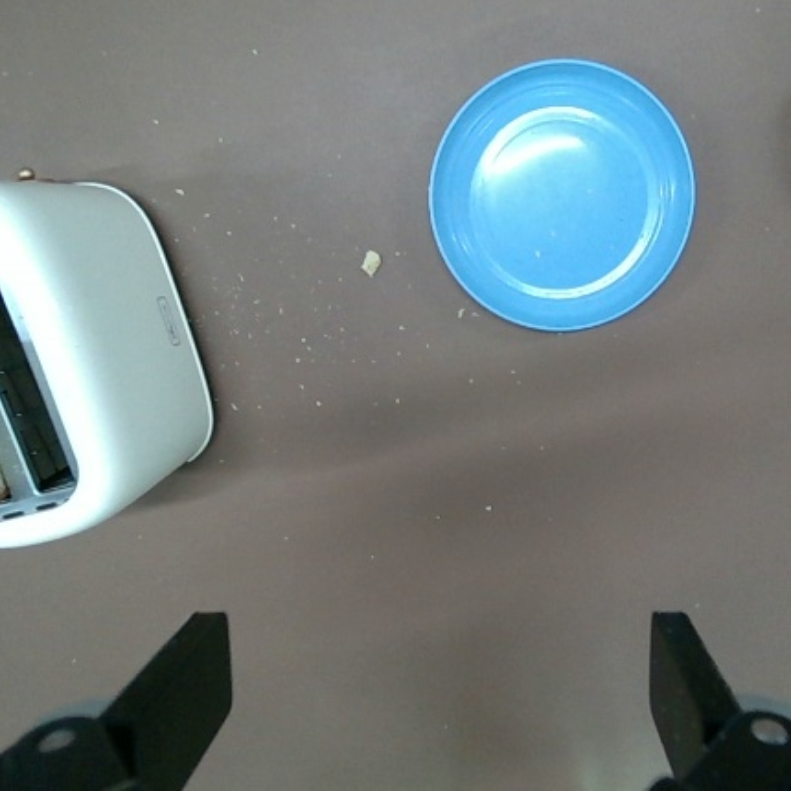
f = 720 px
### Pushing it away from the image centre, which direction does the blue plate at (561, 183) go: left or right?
right

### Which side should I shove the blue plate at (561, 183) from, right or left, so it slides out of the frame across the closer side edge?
left

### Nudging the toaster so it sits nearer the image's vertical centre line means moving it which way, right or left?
right

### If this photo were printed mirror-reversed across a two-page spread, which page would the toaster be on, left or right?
right

